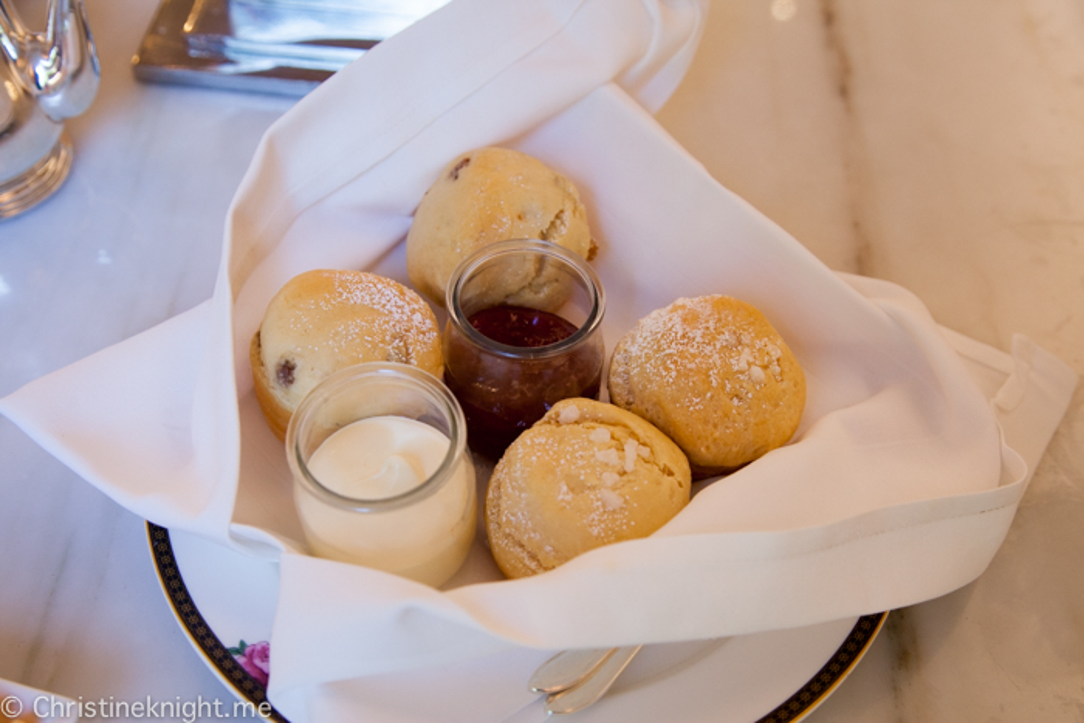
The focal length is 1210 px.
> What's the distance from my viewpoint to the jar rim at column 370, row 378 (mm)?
388 millimeters
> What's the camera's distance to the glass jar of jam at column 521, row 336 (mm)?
430 millimeters
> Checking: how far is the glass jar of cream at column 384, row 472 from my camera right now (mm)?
373 millimeters
